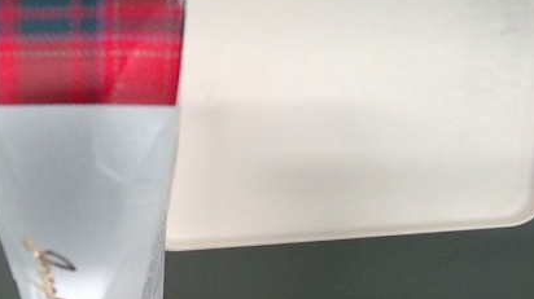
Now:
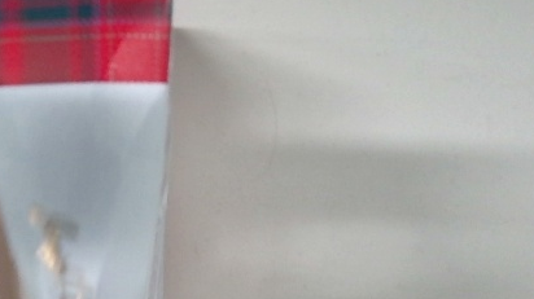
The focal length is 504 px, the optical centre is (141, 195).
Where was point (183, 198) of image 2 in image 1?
[220, 81]
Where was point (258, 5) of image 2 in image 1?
out of view
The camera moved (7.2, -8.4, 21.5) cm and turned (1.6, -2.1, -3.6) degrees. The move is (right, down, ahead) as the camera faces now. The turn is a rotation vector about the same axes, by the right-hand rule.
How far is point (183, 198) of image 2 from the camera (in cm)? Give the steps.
In image 1: (220, 81)
Lens distortion: small
Corrected for the turn = (220, 81) rotated by (-1.6, 2.1, 3.6) degrees = (245, 101)
Disparity in y = 101 - 198 = -97 px
Pixels from centre = 101 - 195 = -94 px
Depth = (focal length × move down - pixels from centre × move ahead) / disparity = (504 × (-8.4) - (-94) × 21.5) / (-97) = (-4233.6 - (-2021)) / (-97) = -2212.6 / (-97) = 22.8 cm
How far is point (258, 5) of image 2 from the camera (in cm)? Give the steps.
In image 1: out of view, so can't triangulate
Estimated depth ≈ 20.4 cm
